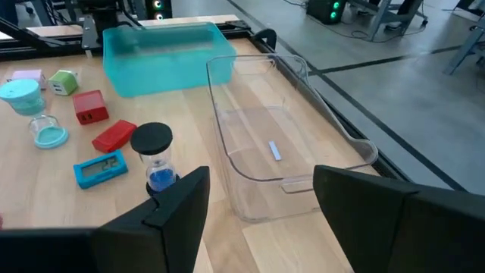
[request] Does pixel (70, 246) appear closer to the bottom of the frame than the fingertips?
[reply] Yes
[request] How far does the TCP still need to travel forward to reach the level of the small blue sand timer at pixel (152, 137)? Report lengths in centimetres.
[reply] 16.0 centimetres
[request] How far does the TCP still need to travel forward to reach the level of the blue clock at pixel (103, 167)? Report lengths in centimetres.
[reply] 20.9 centimetres
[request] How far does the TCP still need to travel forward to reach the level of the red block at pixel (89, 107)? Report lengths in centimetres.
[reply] 30.5 centimetres
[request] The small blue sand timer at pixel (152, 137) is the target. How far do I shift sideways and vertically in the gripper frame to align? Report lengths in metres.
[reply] 0.110 metres left, 0.044 metres down
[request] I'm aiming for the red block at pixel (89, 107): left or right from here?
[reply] Left
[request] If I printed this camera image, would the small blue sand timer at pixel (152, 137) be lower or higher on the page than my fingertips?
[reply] Higher
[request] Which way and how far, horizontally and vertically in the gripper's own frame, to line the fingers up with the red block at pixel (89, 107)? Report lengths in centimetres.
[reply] 26.6 centimetres left, 4.6 centimetres down
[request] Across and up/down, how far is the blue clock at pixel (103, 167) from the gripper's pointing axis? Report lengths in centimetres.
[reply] 20.4 centimetres left, 10.8 centimetres down
